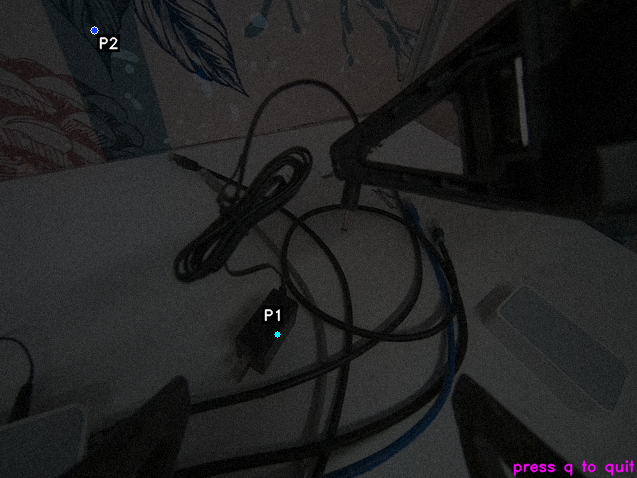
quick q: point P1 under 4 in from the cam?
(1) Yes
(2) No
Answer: 2
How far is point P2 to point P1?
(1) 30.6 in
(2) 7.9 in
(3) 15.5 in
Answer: 3
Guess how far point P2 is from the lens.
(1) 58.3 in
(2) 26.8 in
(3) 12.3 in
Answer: 3
